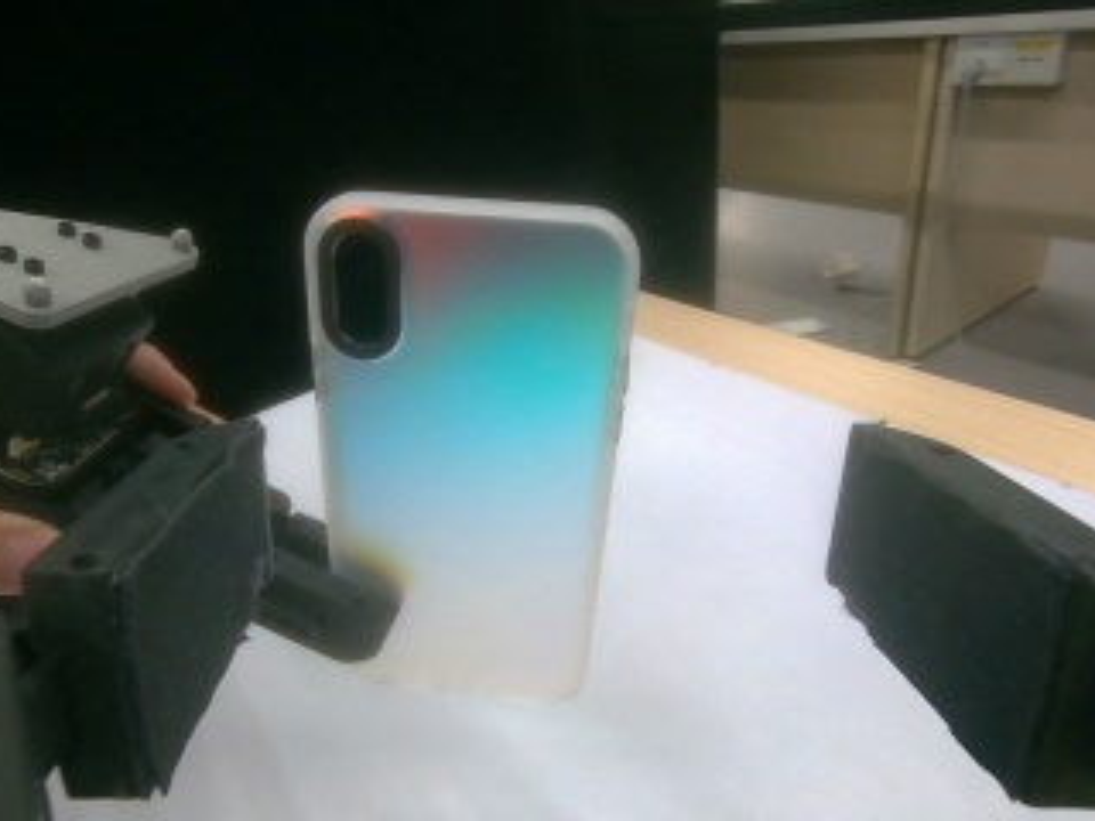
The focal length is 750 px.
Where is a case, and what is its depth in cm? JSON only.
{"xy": [467, 446], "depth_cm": 18.2}
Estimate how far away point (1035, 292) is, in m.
1.88
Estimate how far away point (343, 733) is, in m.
0.28
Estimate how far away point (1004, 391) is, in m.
1.52
